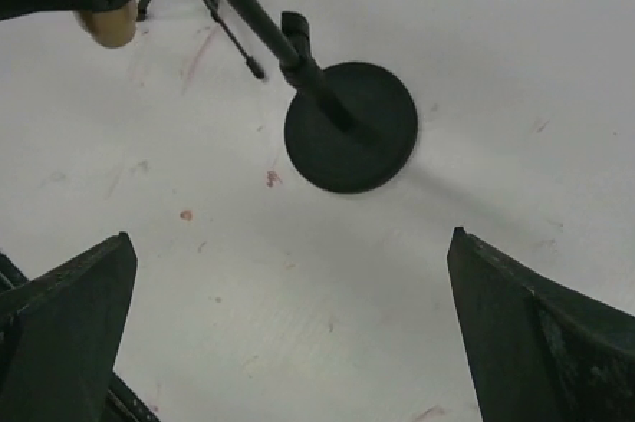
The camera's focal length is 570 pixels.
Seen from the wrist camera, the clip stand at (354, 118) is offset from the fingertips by 42 millimetres to the right.
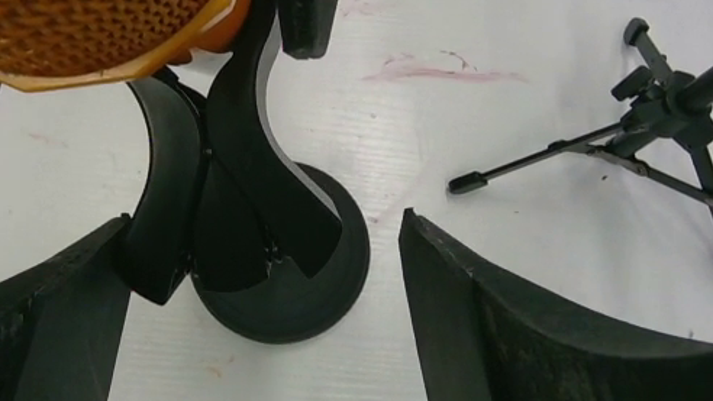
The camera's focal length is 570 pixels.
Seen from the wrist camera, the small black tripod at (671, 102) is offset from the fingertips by 199 millimetres to the right.
